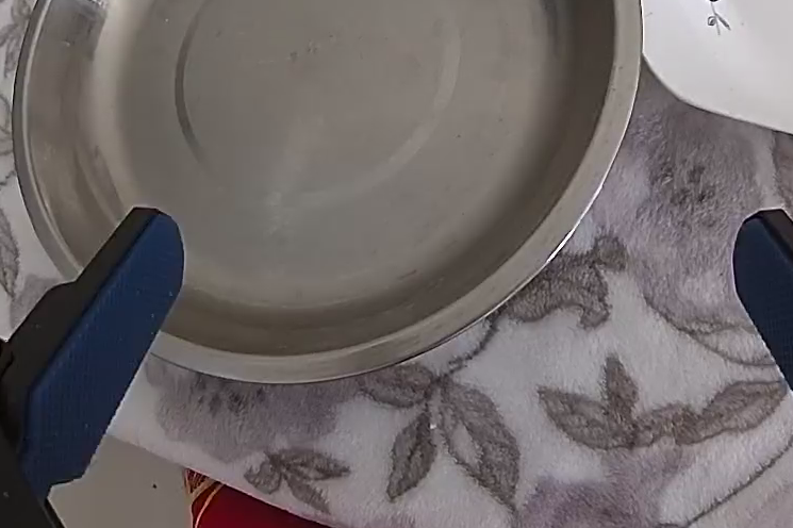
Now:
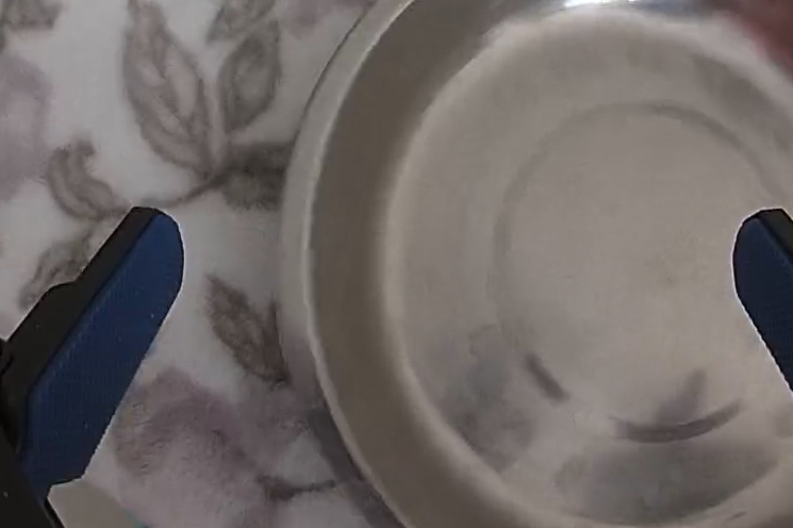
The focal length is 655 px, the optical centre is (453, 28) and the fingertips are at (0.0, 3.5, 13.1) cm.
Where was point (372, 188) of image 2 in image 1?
[79, 138]
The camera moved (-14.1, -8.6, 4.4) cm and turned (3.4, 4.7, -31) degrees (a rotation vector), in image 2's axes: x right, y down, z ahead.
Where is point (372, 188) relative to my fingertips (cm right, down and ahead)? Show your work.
In image 1: (79, 138)
Lens distortion: too large to triangulate
Depth ≈ 17.7 cm
Right of the camera ≈ -2.3 cm
Down from the camera ≈ 4.5 cm
From the fingertips = (right, down, depth) - fingertips = (-2.3, 4.5, 17.7) - (0.0, 3.5, 13.1) = (-2.3, 1.0, 4.6) cm
If I closed now, would that point be between the fingertips? no
